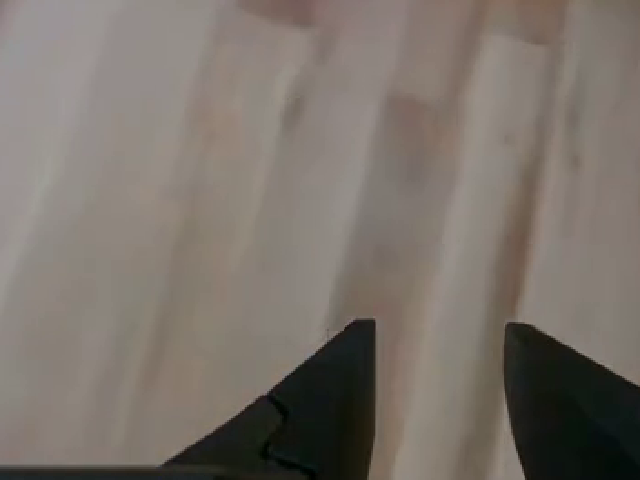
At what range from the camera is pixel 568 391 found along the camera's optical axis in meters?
0.07

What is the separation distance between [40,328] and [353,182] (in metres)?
0.15

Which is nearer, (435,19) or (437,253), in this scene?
(437,253)

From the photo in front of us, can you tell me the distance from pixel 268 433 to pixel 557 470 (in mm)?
42

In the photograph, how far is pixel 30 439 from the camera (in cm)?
25.2

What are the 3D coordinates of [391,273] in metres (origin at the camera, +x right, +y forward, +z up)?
(0.034, 0.274, -0.016)

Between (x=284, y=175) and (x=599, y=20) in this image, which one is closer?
(x=284, y=175)

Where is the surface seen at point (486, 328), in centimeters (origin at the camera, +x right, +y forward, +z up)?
(7.9, 27.0, -4.2)

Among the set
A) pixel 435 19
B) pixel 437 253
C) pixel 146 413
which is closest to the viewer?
pixel 146 413

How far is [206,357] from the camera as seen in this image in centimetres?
26.2

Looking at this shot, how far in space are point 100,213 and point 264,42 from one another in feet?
0.37

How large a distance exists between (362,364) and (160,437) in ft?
0.64

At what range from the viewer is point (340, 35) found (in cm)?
30.0

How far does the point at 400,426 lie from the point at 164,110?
0.597ft

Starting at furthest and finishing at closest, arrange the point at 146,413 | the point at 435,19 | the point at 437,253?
1. the point at 435,19
2. the point at 437,253
3. the point at 146,413

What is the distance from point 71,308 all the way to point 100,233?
0.03 meters

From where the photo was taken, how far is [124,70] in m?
0.29

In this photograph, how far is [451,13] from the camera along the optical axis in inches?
12.07

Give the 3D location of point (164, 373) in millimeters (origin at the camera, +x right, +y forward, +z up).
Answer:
(-66, 260, -57)

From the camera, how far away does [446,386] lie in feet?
0.86

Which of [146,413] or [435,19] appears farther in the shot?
[435,19]

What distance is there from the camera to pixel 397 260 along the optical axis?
276 millimetres

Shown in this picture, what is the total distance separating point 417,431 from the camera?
258 mm
